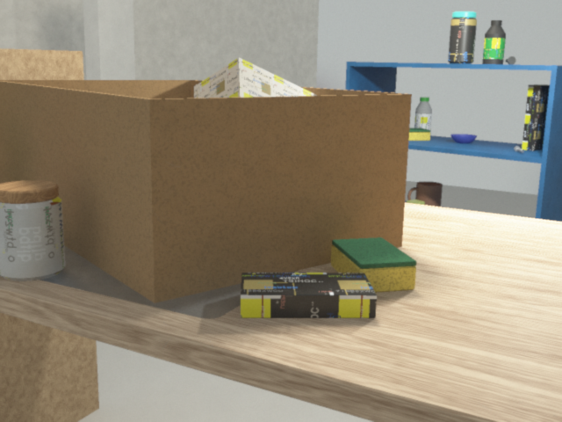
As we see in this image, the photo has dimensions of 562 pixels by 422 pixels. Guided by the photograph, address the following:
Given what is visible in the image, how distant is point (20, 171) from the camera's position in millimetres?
1047

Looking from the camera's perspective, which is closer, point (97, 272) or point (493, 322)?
point (493, 322)

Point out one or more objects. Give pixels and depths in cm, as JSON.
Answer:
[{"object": "jar", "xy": [31, 230], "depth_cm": 75.8}, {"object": "sponge", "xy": [375, 263], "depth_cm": 75.1}]

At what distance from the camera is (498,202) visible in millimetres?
4674

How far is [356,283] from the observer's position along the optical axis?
2.327 ft

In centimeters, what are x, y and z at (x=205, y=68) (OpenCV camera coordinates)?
(-59.0, -110.9, 505.9)

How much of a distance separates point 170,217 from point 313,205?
0.672 feet

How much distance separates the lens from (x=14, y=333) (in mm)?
1526

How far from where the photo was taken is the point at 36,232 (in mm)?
761

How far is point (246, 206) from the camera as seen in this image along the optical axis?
30.10 inches

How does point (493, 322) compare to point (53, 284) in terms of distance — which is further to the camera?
point (53, 284)

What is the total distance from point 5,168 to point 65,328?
515mm

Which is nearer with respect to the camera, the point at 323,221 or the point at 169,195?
the point at 169,195

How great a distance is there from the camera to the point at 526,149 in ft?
6.077

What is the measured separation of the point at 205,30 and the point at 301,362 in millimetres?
4718

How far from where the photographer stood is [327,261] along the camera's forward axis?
865mm

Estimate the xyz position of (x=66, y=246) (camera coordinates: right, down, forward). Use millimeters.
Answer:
(-303, 50, 918)

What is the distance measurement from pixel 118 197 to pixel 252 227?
0.526ft
